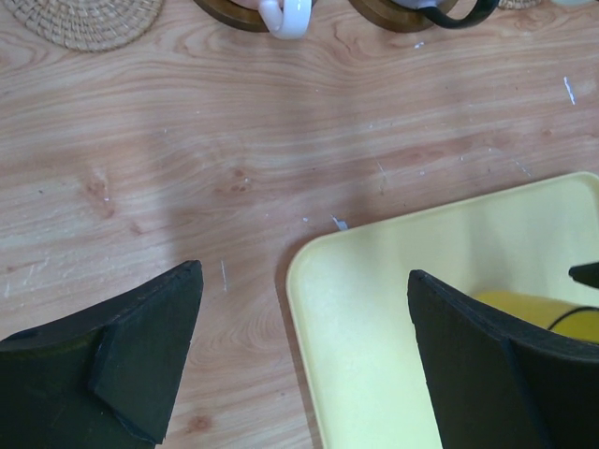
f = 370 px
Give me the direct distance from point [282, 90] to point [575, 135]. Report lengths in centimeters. That's roughly 27.3 centimeters.
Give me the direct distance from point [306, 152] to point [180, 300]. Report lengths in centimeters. That's roughly 17.2 centimeters.
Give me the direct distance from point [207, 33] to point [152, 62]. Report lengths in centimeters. That's roughly 4.3 centimeters.
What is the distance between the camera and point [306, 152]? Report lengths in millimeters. 270 millimeters or so.
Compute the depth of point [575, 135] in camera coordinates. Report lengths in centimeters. Point [575, 135] sits about 33.2 centimeters away.
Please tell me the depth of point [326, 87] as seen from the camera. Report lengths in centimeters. Somewhere near 27.3 centimeters.
